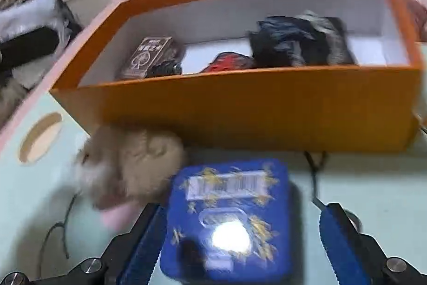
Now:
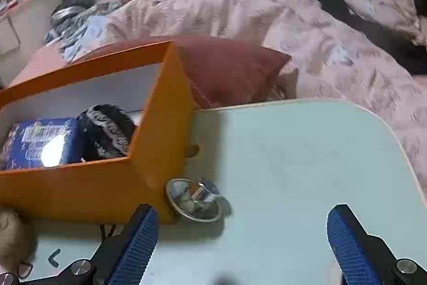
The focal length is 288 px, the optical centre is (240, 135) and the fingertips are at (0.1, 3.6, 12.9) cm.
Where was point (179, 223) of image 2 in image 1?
[409, 155]
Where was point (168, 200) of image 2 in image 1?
[417, 125]
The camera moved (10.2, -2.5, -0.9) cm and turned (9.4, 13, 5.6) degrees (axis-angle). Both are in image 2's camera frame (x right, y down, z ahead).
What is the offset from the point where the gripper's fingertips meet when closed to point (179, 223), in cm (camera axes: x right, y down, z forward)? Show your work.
Same point in image 1: (409, 155)
Lens distortion: too large to triangulate
Depth ≈ 16.9 cm
Right of the camera ≈ -3.8 cm
Down from the camera ≈ 5.4 cm
From the fingertips = (right, down, depth) - fingertips = (-3.8, 5.4, 16.9) - (0.1, 3.6, 12.9) = (-3.9, 1.8, 4.0) cm
Would the fingertips close on that exact spot? no
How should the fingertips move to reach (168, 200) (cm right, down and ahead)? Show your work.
Same point in image 1: (417, 125)
Lens distortion: too large to triangulate
Depth ≈ 15.9 cm
Right of the camera ≈ -4.2 cm
Down from the camera ≈ 3.8 cm
From the fingertips = (right, down, depth) - fingertips = (-4.2, 3.8, 15.9) - (0.1, 3.6, 12.9) = (-4.3, 0.2, 3.0) cm
Would the fingertips close on that exact spot? no
